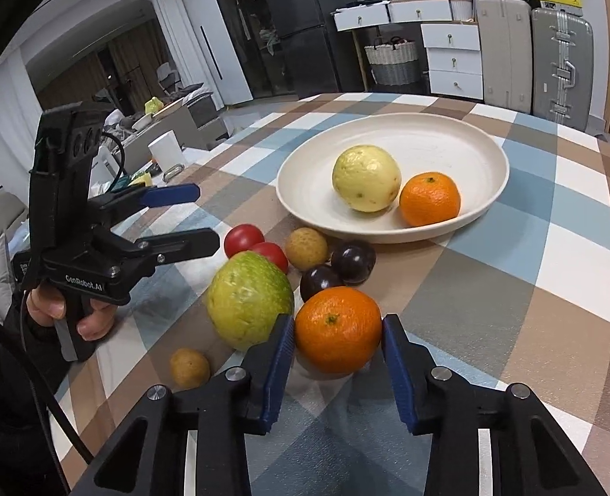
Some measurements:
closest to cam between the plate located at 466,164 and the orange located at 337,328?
The orange.
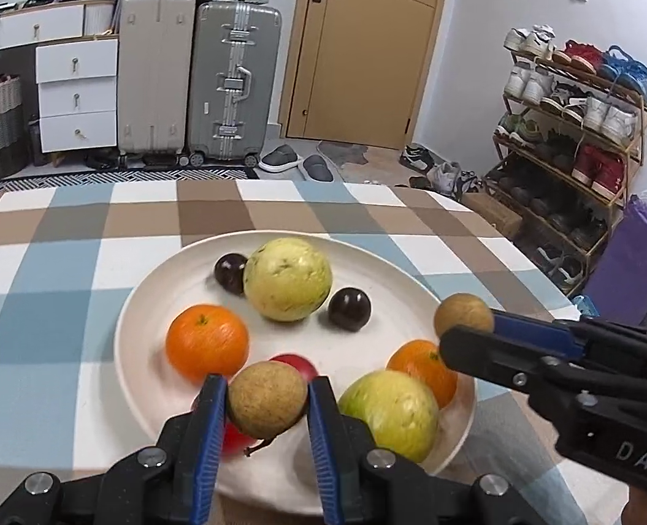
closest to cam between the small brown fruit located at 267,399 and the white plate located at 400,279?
The small brown fruit.
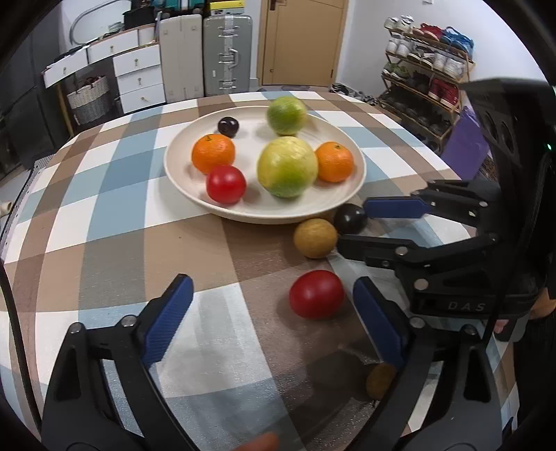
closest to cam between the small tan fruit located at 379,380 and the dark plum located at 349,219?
The small tan fruit.
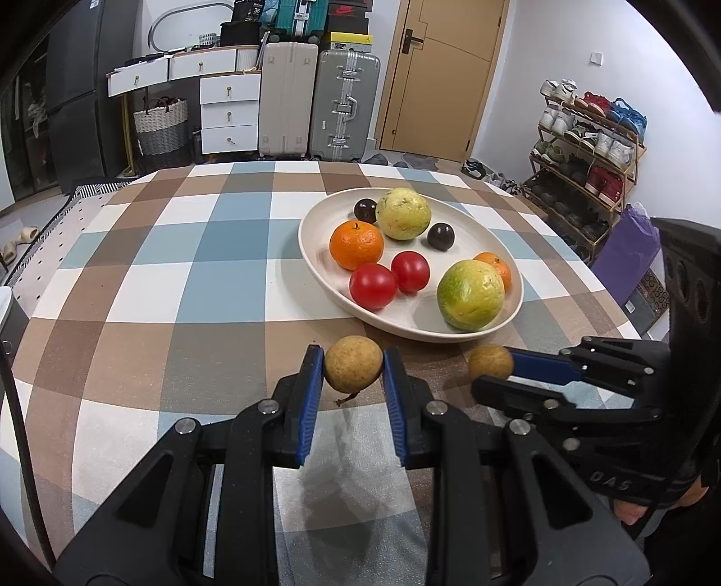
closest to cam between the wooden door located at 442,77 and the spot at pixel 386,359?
The spot at pixel 386,359.
